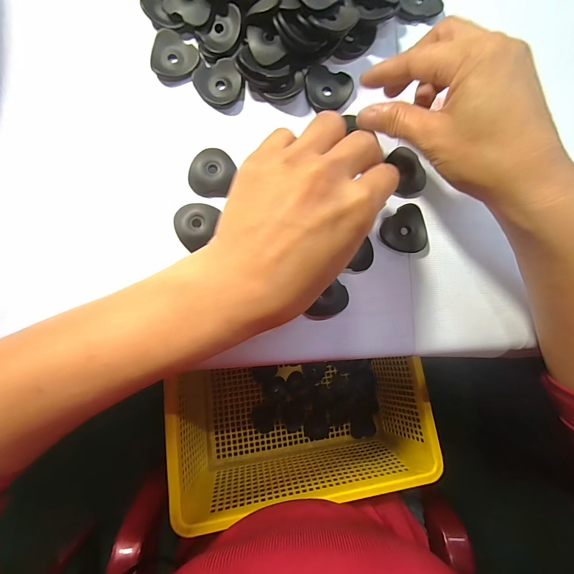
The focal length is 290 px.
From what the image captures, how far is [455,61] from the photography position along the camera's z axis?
0.15 m

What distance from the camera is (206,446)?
0.40m

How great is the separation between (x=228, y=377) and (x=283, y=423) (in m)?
0.10

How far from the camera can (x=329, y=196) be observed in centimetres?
12.1

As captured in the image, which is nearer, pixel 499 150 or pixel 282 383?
pixel 499 150

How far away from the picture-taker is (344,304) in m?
0.22

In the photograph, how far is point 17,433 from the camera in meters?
0.13

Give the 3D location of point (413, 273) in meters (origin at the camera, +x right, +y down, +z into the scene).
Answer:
(0.096, -0.010, 0.222)

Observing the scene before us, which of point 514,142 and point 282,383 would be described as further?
point 282,383

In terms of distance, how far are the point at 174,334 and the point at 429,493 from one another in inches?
20.36

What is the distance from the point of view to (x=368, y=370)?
1.458ft

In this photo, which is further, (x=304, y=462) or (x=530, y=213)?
(x=304, y=462)

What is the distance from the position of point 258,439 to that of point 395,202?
0.36 metres

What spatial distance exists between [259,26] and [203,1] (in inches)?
1.78

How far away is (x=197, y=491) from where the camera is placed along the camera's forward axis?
13.28 inches

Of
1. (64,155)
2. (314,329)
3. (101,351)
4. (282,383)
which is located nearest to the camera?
(101,351)

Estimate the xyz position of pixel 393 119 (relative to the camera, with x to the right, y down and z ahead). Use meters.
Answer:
(0.067, -0.106, 0.185)

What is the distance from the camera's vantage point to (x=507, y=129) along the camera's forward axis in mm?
142

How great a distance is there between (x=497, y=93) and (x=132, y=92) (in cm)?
31.8

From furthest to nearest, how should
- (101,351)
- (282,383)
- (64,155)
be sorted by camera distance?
(282,383), (64,155), (101,351)

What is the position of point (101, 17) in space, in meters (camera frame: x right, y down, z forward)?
(-0.169, -0.245, 0.266)

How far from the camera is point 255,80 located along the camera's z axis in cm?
21.2
